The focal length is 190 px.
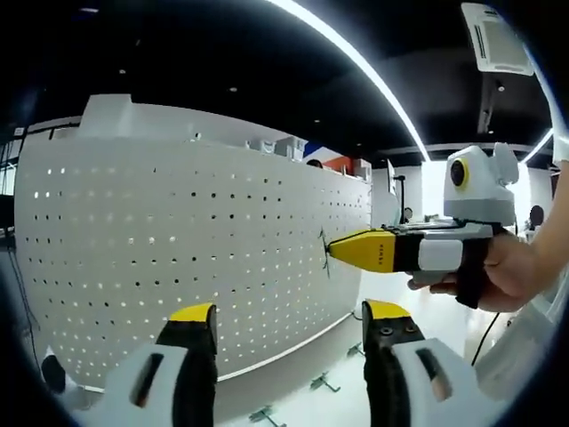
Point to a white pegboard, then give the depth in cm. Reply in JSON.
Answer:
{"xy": [196, 259], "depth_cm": 20.6}

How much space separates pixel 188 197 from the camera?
0.197 m

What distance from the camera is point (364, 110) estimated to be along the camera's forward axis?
270.7cm

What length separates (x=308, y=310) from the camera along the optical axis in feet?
1.136

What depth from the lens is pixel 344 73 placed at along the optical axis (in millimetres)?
1869

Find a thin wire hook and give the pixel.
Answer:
(326, 253)

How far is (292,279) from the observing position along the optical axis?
0.312m

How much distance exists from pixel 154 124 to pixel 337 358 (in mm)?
2983

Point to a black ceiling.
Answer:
(222,53)

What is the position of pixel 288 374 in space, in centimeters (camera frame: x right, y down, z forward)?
(0.2, 28.4, 25.2)

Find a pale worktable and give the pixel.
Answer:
[356, 401]

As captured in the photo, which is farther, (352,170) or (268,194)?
(352,170)

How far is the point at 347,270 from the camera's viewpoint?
16.93 inches

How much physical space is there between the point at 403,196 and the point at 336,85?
1.770 m

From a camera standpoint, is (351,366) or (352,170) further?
(352,170)

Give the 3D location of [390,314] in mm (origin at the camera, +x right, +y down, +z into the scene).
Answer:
(54, 51, 78)

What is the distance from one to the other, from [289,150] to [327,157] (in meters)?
1.864

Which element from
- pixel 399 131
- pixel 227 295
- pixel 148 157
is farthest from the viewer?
pixel 399 131

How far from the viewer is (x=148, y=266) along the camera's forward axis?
166mm

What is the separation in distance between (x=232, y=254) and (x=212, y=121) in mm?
2888

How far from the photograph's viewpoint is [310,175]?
325 millimetres
